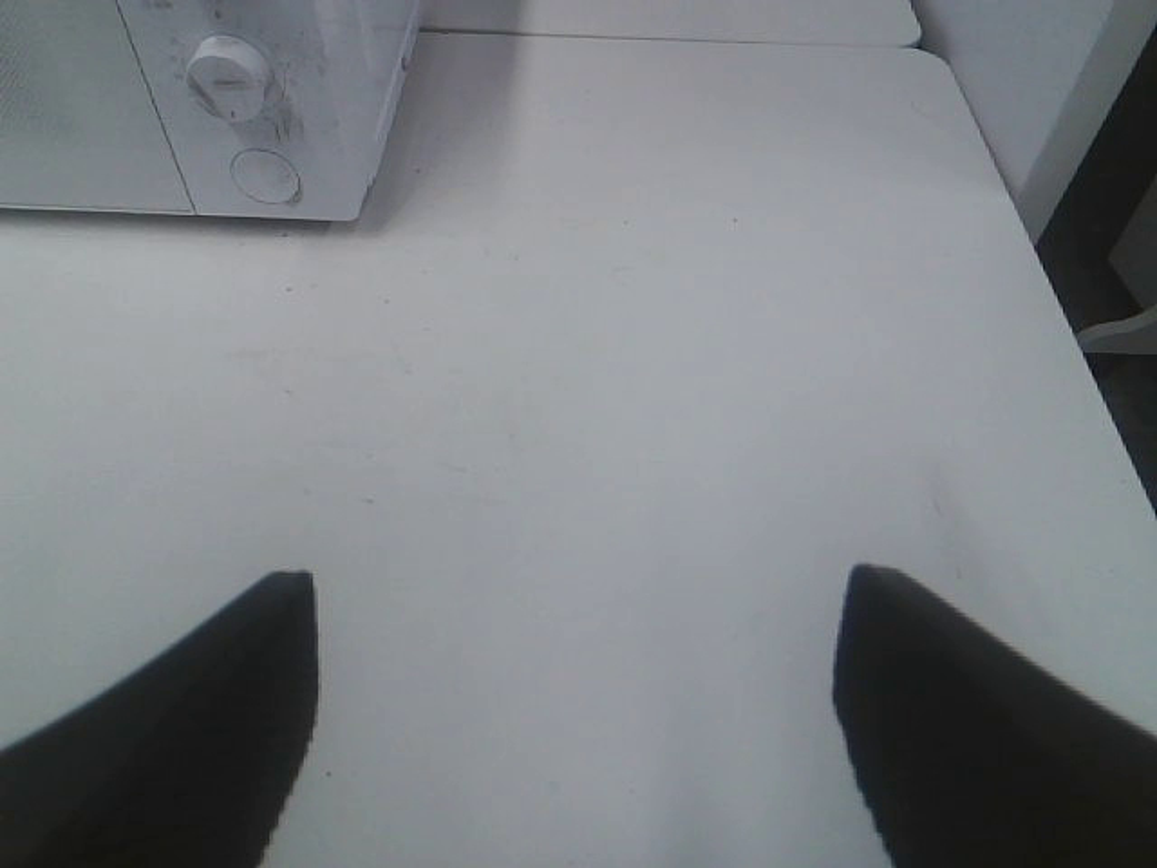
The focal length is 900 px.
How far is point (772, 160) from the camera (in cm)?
58.9
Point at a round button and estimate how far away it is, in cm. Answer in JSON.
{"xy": [268, 174], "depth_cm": 49.1}
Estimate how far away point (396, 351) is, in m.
0.471
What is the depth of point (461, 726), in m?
0.345
